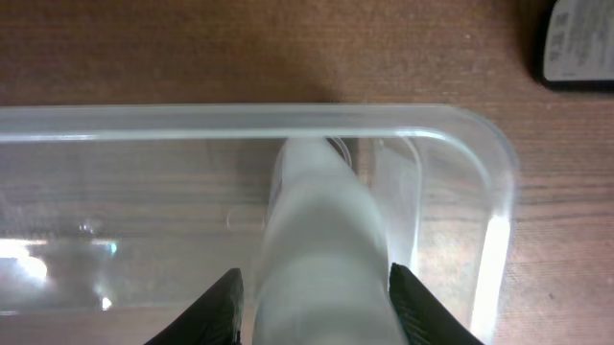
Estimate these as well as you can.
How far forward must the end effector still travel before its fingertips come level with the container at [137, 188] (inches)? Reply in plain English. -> Only counting the approach direction, the container at [137, 188] is forward of the fingertip plane by 3.0 in.
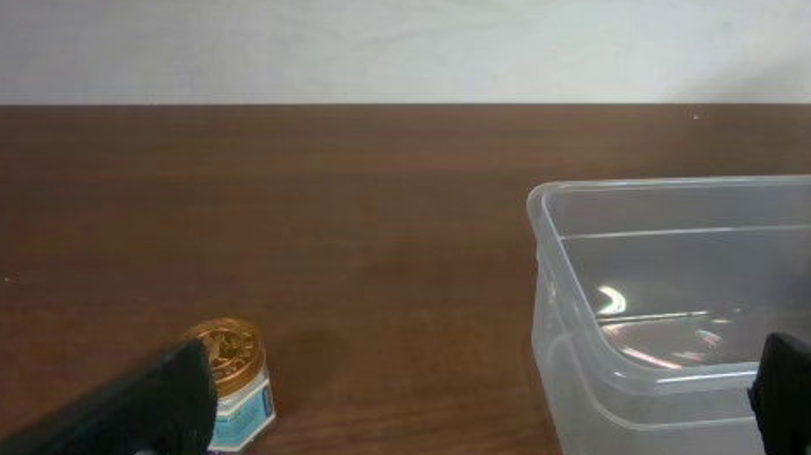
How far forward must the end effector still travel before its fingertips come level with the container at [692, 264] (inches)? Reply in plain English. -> Only counting the approach direction, the container at [692, 264] is forward of the fingertip plane by 8.0 in.
